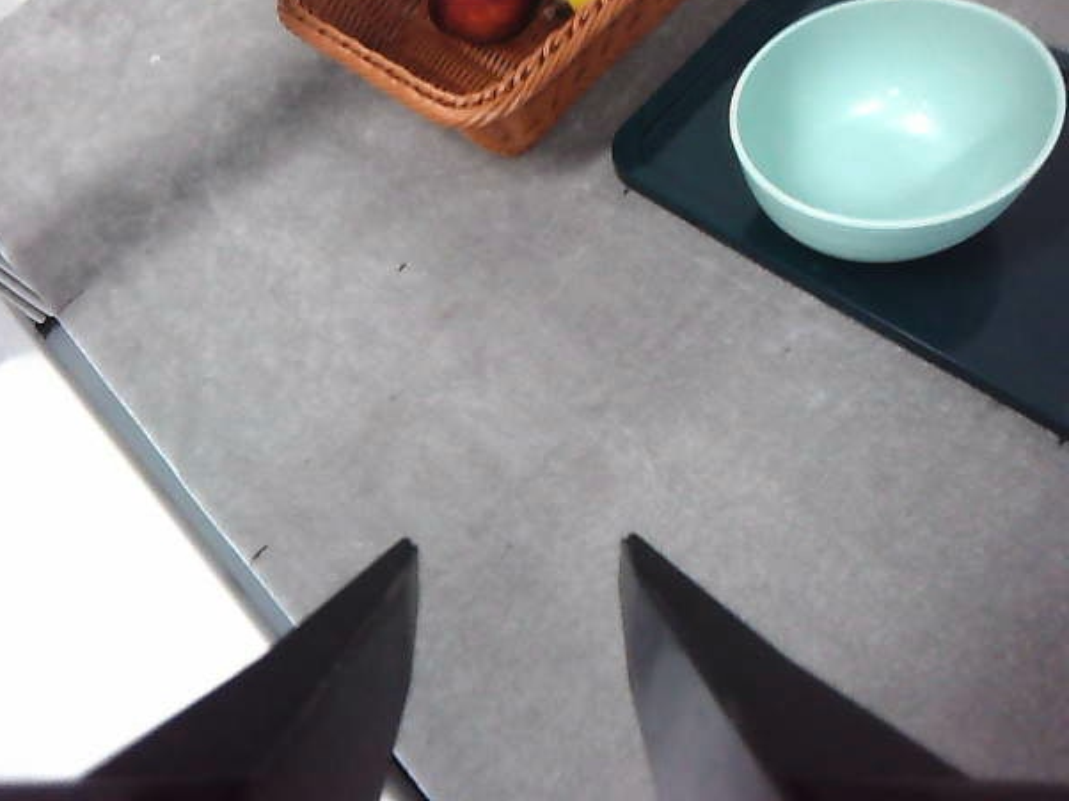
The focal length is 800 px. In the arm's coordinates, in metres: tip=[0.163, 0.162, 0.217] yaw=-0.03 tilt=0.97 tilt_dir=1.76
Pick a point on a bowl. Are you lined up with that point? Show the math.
Bowl: pixel (902, 118)
Where the gripper would land if lowered straight down: (682, 743)
Offset right in the image ≈ 0.128 m
Offset up in the image ≈ 0.256 m
Image right, in the arm's axes = (cos(yaw), sin(yaw)) = (cos(-0.03), sin(-0.03)) = (1.000, -0.030)
Image up, in the arm's axes = (-sin(yaw), cos(yaw)) = (0.030, 1.000)
Move = offset right × image right + offset up × image up = 0.128 × (1.000, -0.030) + 0.256 × (0.030, 1.000) = (0.136, 0.252) m
Target = tip + move = (0.163, 0.162) + (0.136, 0.252) = (0.299, 0.414) m
Length of the move = √(0.136² + 0.252²) = 0.286 m
Lined up (within 0.02 m)? 0.286 ≥ 0.02, so no
